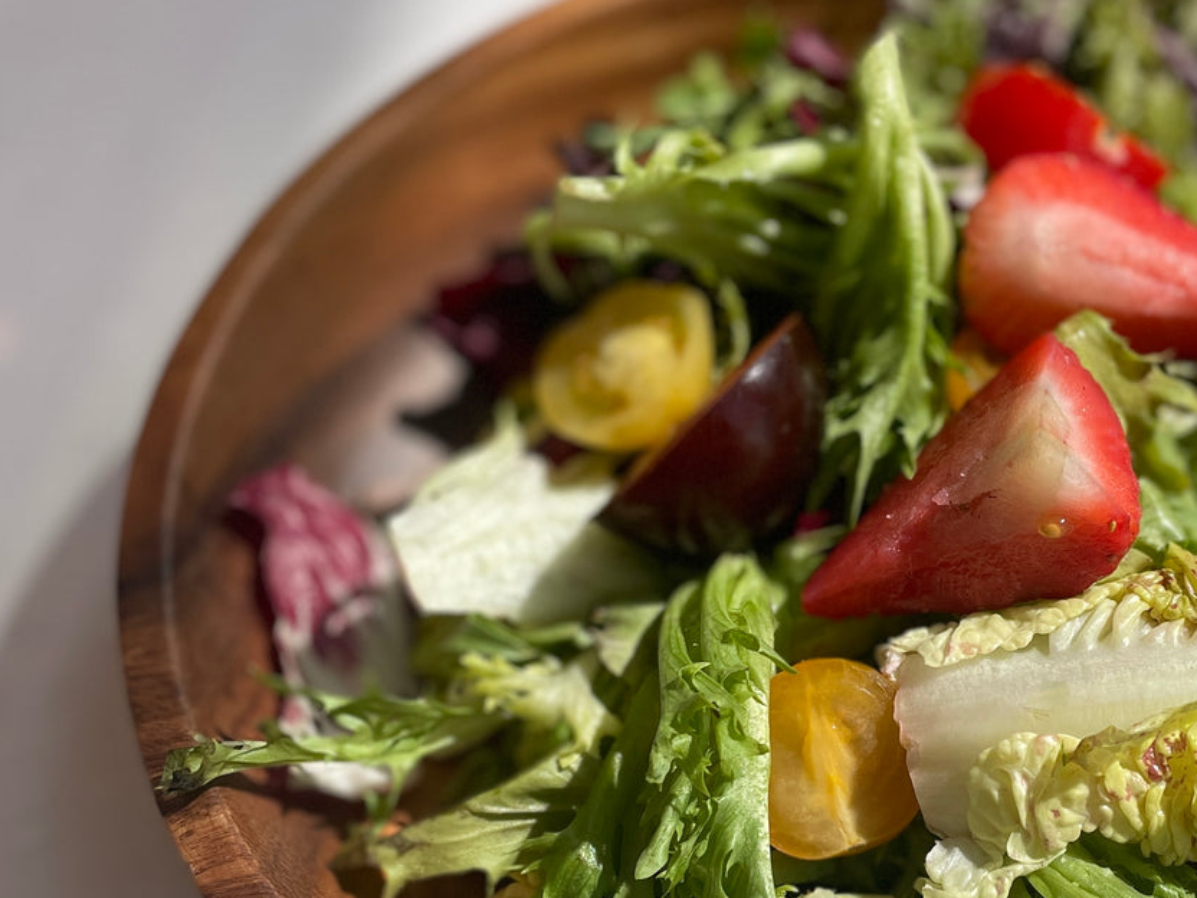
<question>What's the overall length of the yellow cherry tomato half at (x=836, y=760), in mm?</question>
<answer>24 mm.</answer>
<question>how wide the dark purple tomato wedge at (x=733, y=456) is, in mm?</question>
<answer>19 mm.</answer>
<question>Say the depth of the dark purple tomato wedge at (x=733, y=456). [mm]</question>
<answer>290 mm.</answer>
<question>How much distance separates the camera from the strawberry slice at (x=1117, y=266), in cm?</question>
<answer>30 cm.</answer>
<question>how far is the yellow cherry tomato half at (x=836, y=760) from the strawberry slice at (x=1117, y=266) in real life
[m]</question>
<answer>0.08 m.</answer>
